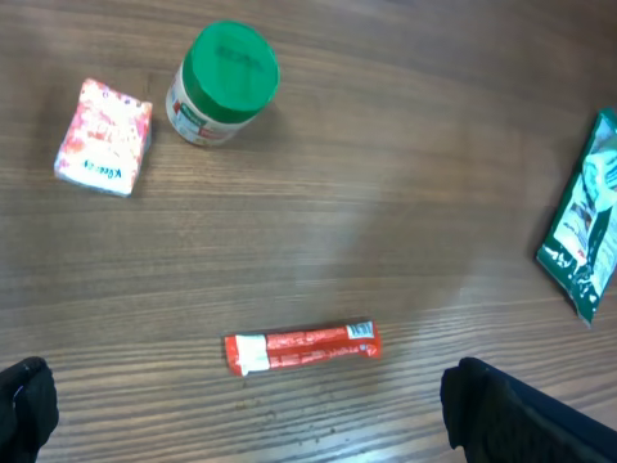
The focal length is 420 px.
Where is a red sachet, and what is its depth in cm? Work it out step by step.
Pixel: (259, 353)
Endpoints: (301, 330), (305, 362)
Size in pixels = √((305 - 301)² + (362 - 330)²) = 32 px
Real size ≈ 2.7 cm
Depth = focal length · real size / size in pixels = 420 · 2.7 / 32 = 35.4 cm
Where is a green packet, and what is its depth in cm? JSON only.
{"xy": [581, 248], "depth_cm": 53.1}
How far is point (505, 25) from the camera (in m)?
0.56
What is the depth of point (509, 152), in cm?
52.9
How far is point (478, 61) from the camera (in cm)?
52.6
